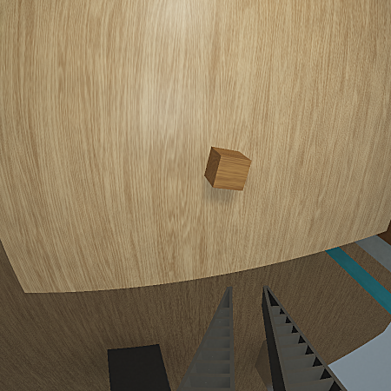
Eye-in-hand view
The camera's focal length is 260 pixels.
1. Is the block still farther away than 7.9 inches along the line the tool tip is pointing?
Yes.
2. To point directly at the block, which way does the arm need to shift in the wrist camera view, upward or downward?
up
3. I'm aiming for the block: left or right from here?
left
